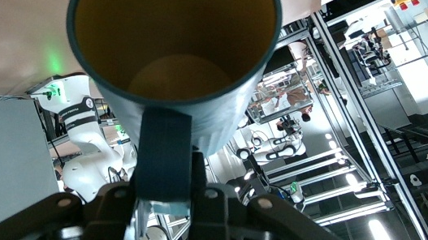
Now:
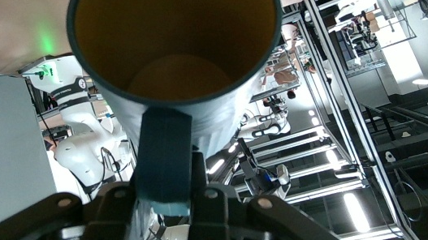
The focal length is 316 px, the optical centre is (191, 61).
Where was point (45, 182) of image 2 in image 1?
hidden
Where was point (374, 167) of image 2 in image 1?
[397, 185]
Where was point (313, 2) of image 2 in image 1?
[321, 17]
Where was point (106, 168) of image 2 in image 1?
hidden
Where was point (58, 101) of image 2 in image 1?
[66, 121]
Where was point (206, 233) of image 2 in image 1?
on the gripper
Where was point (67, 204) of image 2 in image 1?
on the gripper
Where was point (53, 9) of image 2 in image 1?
[58, 25]
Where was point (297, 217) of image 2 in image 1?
on the gripper
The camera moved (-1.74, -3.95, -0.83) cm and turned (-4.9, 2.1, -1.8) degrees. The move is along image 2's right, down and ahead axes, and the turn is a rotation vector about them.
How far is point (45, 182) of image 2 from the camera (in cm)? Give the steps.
Match in image 1: hidden, so can't triangulate
Depth ≈ 183.4 cm
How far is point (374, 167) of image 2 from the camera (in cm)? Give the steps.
Match in image 1: (397, 185)
Lens distortion: small
Without the rotation = (397, 185) rotated by (4.9, -2.1, 1.8) degrees = (372, 158)
Disparity in y = 158 - 167 = -9 px, too small to triangulate
Depth ≈ 140.0 cm
